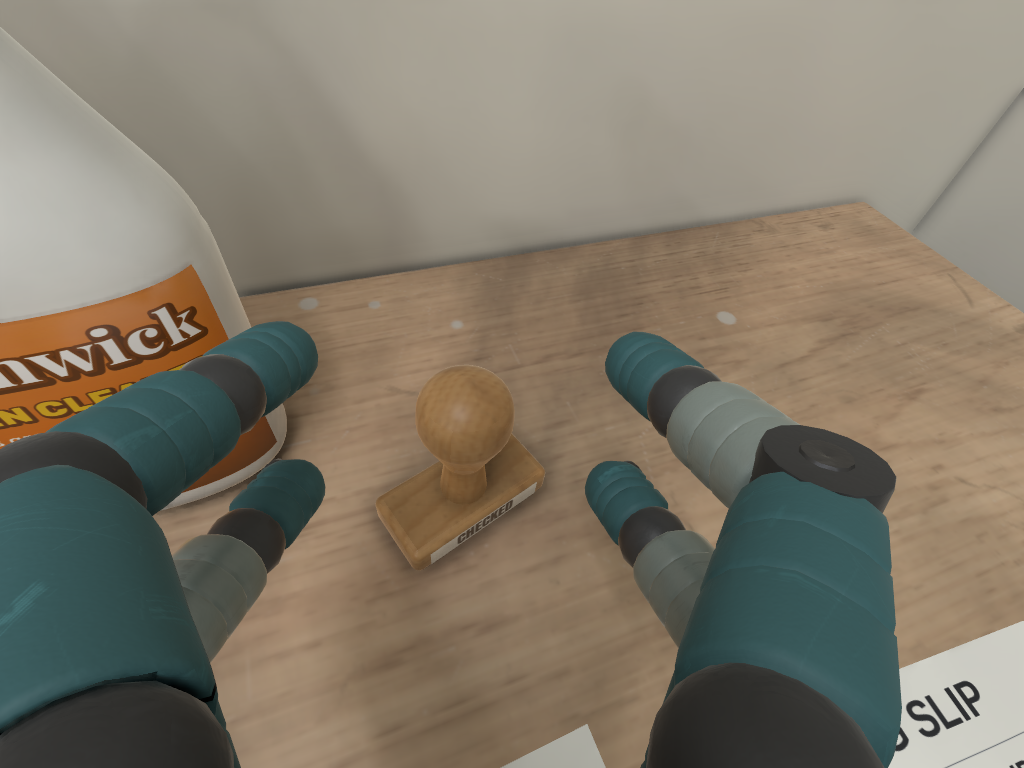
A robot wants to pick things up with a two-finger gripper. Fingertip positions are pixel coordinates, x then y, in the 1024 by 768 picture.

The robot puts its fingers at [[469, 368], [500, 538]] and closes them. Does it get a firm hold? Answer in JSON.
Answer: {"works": true}

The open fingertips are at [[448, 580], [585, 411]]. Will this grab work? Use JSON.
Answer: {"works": false, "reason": "slips"}

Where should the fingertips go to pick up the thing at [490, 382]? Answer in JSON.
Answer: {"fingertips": [[384, 444], [540, 446]]}

